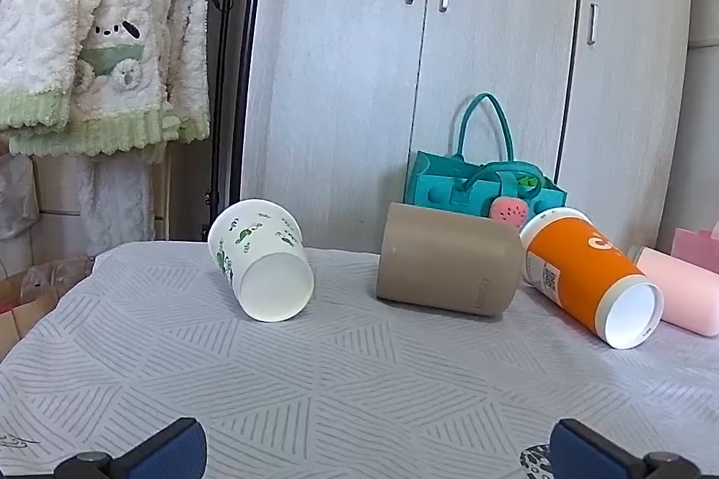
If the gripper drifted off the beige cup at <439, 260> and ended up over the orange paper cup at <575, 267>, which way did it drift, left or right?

right

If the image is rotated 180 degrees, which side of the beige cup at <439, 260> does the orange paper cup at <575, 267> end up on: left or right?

left

